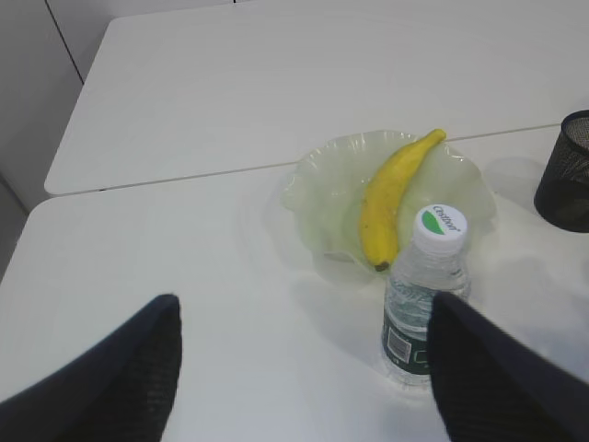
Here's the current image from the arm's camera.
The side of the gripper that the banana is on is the right.
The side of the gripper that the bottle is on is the right.
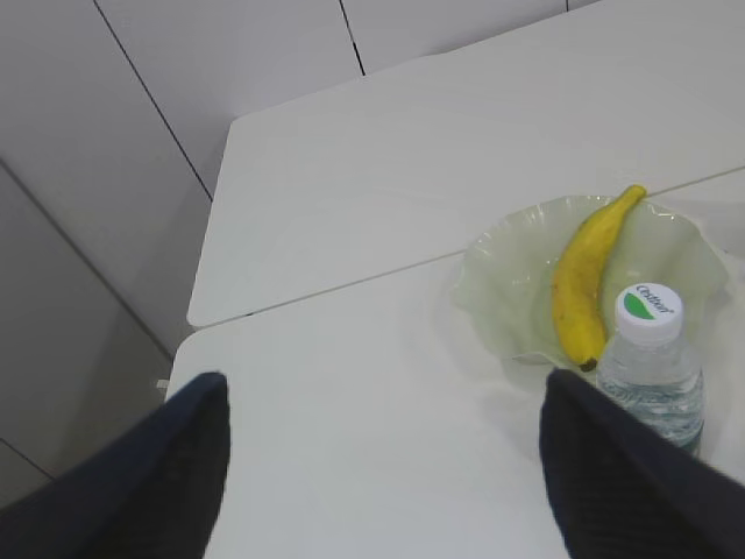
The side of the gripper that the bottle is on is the right.
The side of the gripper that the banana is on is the right.
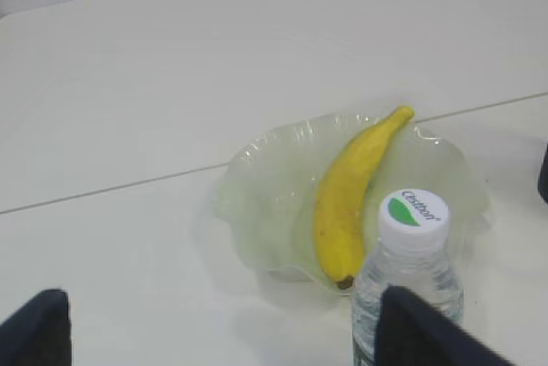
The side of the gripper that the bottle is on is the right.
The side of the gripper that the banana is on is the right.
